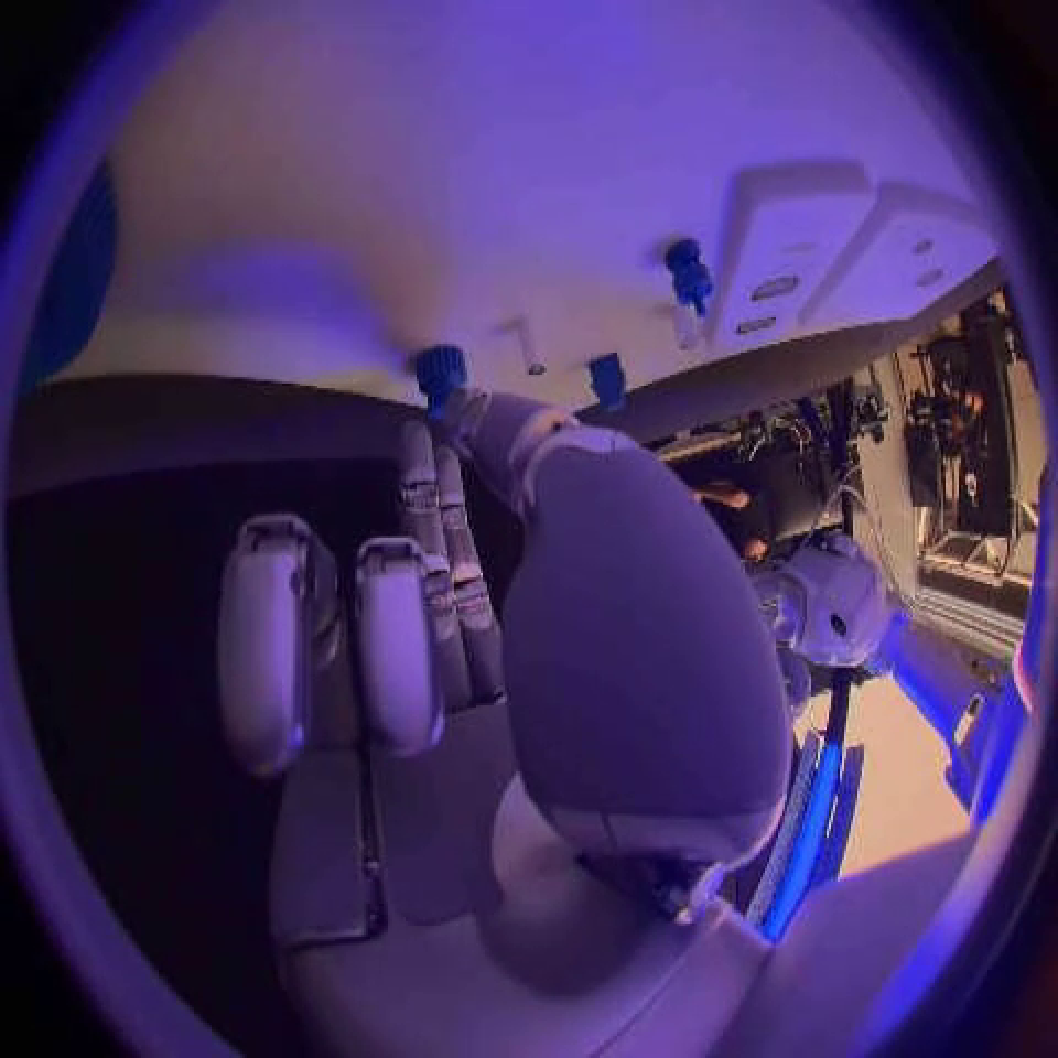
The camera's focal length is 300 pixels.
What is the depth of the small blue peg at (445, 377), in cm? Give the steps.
Real size ≈ 2.1 cm
Opposite edges: (418, 388), (466, 370)
Apparent size = √((466 - 418)² + (388 - 370)²) = 51 px
Depth = focal length · real size / apparent size = 300 · 2.1 / 51 = 12.4 cm
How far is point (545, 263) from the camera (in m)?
0.082
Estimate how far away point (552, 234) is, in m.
0.071
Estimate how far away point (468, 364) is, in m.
0.134
